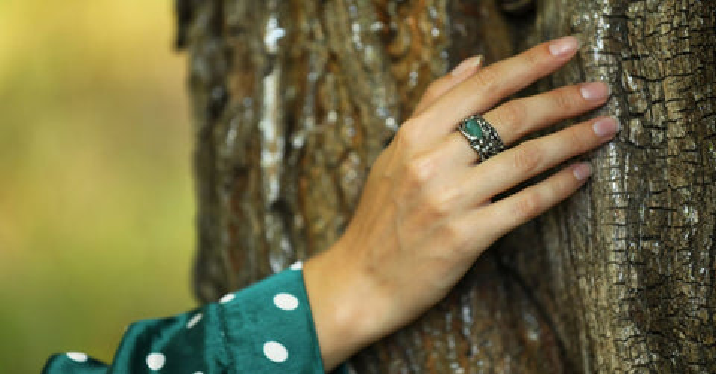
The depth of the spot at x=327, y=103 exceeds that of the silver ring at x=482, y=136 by one hundred eight millimetres.
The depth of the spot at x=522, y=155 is four hundred thirty-six millimetres.
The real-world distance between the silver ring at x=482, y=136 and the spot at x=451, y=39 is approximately ninety-four millimetres.
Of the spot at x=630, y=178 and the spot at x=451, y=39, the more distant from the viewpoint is the spot at x=451, y=39.
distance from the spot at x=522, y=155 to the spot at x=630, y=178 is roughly forty-nine millimetres
